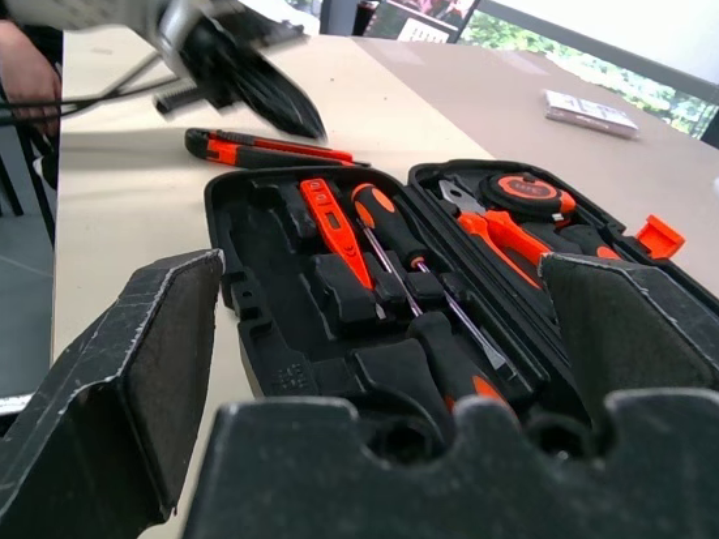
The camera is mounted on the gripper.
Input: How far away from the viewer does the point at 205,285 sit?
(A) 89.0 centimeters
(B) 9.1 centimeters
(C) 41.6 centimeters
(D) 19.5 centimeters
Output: B
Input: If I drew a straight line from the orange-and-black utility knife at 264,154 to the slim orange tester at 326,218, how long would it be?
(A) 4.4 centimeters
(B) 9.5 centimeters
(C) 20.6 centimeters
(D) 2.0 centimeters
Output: B
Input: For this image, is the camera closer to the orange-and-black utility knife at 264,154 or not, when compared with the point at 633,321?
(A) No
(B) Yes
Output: A
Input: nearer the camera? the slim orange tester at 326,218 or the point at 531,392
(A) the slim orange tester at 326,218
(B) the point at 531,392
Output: B
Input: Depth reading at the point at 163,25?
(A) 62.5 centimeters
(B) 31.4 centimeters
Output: B
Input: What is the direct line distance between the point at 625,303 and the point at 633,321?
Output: 0.3 centimeters.
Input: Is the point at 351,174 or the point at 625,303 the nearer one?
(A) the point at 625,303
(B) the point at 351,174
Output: A
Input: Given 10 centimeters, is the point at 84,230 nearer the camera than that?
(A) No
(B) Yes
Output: A
